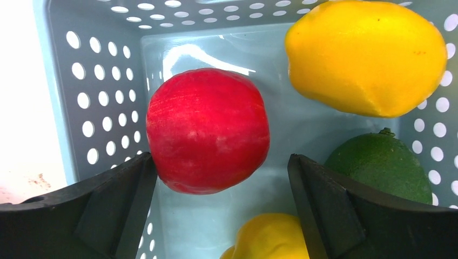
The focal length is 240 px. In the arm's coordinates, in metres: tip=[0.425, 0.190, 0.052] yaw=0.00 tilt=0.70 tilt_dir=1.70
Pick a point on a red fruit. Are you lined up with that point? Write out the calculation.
Red fruit: pixel (209, 135)
Spot straight below the gripper: (222, 157)
Error right in the picture ≈ -0.002 m
Error up in the picture ≈ 0.022 m
Picture right, in the arm's axes = (cos(yaw), sin(yaw)) = (cos(0.00), sin(0.00)) = (1.000, 0.000)
Picture up, in the arm's axes = (-sin(yaw), cos(yaw)) = (0.000, 1.000)
Move = error right × picture right + error up × picture up = -0.002 × (1.000, 0.000) + 0.022 × (0.000, 1.000) = (-0.002, 0.022) m
Goal = tip + move = (0.425, 0.190) + (-0.002, 0.022) = (0.423, 0.212) m
Distance to move = √((-0.002)² + 0.022²) = 0.022 m
Lined up (within 0.02 m)? 0.022 ≥ 0.02, so no
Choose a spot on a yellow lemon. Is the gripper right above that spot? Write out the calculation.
Yellow lemon: pixel (366, 48)
Spot straight below the gripper: (222, 157)
Error right in the picture ≈ 0.070 m
Error up in the picture ≈ 0.063 m
Picture right, in the arm's axes = (cos(yaw), sin(yaw)) = (cos(0.00), sin(0.00)) = (1.000, 0.000)
Picture up, in the arm's axes = (-sin(yaw), cos(yaw)) = (0.000, 1.000)
Move = error right × picture right + error up × picture up = 0.070 × (1.000, 0.000) + 0.063 × (0.000, 1.000) = (0.070, 0.063) m
Goal = tip + move = (0.425, 0.190) + (0.070, 0.063) = (0.495, 0.253) m
Distance to move = √(0.070² + 0.063²) = 0.094 m
Lined up (within 0.02 m)? 0.094 ≥ 0.02, so no
